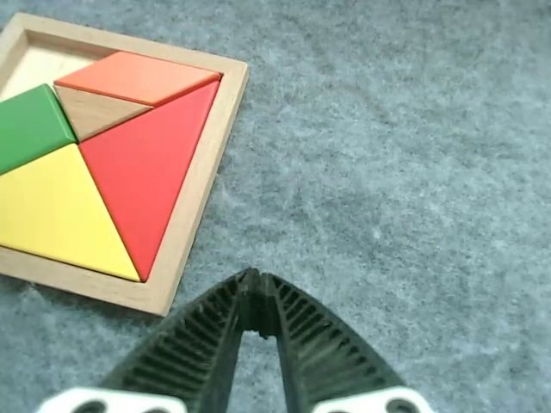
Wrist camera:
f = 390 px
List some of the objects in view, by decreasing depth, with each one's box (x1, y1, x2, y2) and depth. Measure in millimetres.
1. orange parallelogram block: [54, 52, 220, 107]; 177 mm
2. natural wood triangle block: [55, 85, 152, 142]; 170 mm
3. green block: [0, 84, 77, 175]; 167 mm
4. wooden puzzle tray: [0, 14, 248, 316]; 165 mm
5. red triangle block: [79, 82, 220, 281]; 162 mm
6. yellow triangle block: [0, 144, 139, 281]; 155 mm

